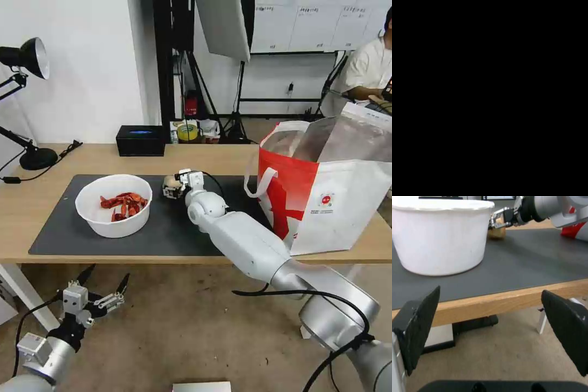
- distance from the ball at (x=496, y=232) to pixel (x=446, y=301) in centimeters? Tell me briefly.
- Approximately 30.9 centimeters.
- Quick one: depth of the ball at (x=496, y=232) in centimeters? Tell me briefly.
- Roughly 45.4 centimeters from the viewpoint.
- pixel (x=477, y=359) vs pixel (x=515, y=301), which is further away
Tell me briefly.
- Pixel (x=477, y=359) is deeper.
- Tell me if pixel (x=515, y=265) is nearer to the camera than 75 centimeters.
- Yes
